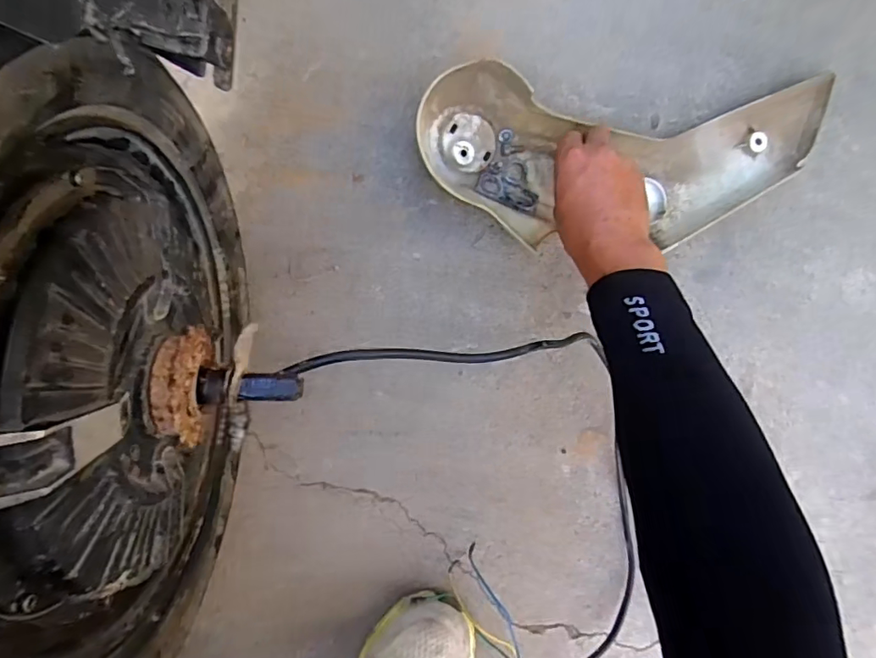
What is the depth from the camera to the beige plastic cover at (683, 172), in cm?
50.0
